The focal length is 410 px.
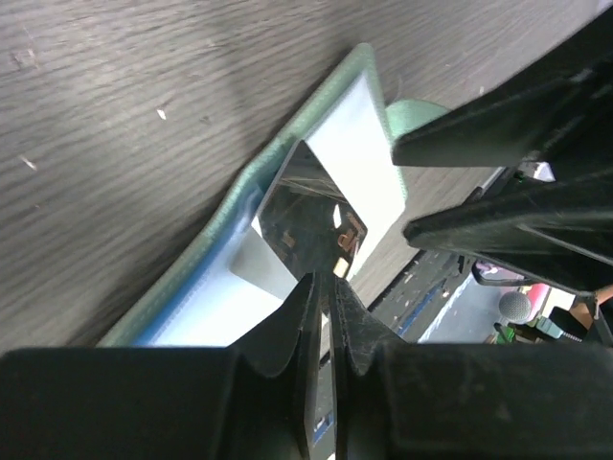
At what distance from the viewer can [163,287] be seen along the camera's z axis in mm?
133

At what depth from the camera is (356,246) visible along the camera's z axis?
208 millimetres

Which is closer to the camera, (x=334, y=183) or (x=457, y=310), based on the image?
(x=334, y=183)

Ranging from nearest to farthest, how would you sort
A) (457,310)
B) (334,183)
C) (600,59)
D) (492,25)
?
(600,59) → (334,183) → (492,25) → (457,310)

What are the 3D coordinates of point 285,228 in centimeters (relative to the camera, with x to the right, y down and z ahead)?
(-0.8, -0.1, 16.0)

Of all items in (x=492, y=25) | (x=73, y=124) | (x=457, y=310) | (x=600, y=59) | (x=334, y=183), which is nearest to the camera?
(x=73, y=124)

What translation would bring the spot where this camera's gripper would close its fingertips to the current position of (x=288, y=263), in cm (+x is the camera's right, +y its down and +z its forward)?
(-1.2, -0.6, 1.8)

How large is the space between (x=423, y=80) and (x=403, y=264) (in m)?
0.131

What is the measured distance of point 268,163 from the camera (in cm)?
14.9

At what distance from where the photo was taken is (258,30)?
0.427 ft

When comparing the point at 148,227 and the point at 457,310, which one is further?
the point at 457,310

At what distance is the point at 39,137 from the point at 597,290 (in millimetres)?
184

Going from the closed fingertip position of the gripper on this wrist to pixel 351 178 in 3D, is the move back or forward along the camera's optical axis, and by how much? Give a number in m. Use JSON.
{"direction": "forward", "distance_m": 0.035}

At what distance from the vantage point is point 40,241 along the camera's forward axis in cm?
10.5

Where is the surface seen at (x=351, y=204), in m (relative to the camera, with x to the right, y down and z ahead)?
(0.021, -0.012, 0.191)

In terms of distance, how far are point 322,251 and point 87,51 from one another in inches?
4.55

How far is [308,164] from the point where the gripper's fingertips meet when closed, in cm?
4.5

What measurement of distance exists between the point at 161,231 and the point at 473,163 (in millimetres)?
124

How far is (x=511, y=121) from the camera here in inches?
5.75

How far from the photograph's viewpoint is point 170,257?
0.137 metres

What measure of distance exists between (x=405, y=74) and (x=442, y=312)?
279mm

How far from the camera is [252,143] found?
0.145 m

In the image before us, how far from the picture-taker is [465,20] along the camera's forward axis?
232 millimetres

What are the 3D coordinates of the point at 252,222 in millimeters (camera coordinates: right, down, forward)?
(-19, -2, 146)

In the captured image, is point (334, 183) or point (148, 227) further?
point (334, 183)

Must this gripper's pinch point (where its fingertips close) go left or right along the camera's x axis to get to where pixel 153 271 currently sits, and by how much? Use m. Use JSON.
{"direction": "left", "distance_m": 0.054}
